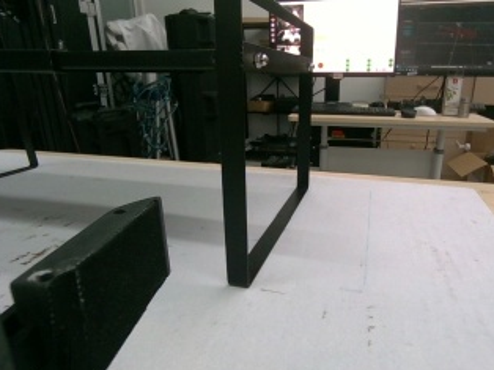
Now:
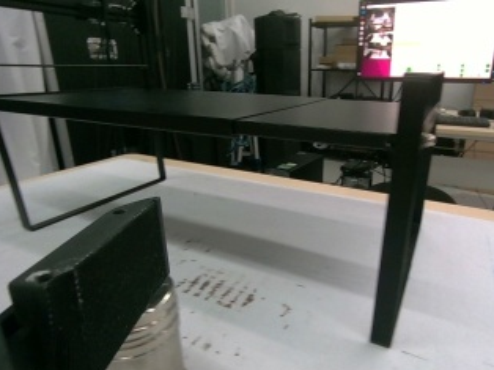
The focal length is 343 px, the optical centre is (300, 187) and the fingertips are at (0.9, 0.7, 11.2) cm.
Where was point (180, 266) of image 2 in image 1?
[27, 241]
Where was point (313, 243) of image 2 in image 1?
[192, 209]
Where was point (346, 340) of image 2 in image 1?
[204, 287]
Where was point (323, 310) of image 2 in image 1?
[186, 264]
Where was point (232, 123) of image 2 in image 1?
[52, 55]
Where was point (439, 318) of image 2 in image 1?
[307, 259]
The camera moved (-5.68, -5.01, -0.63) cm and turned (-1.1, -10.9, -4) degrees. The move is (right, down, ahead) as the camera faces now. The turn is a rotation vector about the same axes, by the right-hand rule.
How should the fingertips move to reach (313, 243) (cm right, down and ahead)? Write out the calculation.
Match in image 1: (192, 209)
Lens distortion: small
Without the rotation = (192, 209) rotated by (1.1, 10.9, 4) degrees = (259, 197)
Shift in x = 259 - 313 = -54 px
Pixels from centre = 259 - 300 = -41 px
Depth = (focal length * move right - pixels from centre * move ahead) / shift = (343 * (-5.68) - (-41) * (-0.63)) / (-54) = (-1948.24 - 25.83) / (-54) = -1974.07 / (-54) = 36.6 cm
Right of the camera = (x - centre x) * depth / focal length = (313 - 300) * 36.6 / 343 = 1.4 cm
Down from the camera = (y - centre y) * depth / focal length = (243 - 187) * 36.6 / 343 = 6.0 cm
Offset = (right, down, depth) - fingertips = (1.4, 6.0, 36.6) - (0.9, 0.7, 11.2) = (0.5, 5.3, 25.4) cm
Between the fingers? no
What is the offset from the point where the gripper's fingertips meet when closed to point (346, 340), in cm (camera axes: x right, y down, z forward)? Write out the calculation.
Match in image 1: (204, 287)
Lens distortion: small
Without the rotation = (204, 287) rotated by (1.1, 10.9, 4) degrees = (266, 272)
Shift in x = 266 - 346 = -80 px
Pixels from centre = 266 - 300 = -34 px
Depth = (focal length * move right - pixels from centre * move ahead) / shift = (343 * (-5.68) - (-34) * (-0.63)) / (-80) = (-1948.24 - 21.42) / (-80) = -1969.66 / (-80) = 24.6 cm
Right of the camera = (x - centre x) * depth / focal length = (346 - 300) * 24.6 / 343 = 3.3 cm
Down from the camera = (y - centre y) * depth / focal length = (340 - 187) * 24.6 / 343 = 11.0 cm
Offset = (right, down, depth) - fingertips = (3.3, 11.0, 24.6) - (0.9, 0.7, 11.2) = (2.4, 10.3, 13.4) cm
Between the fingers? no
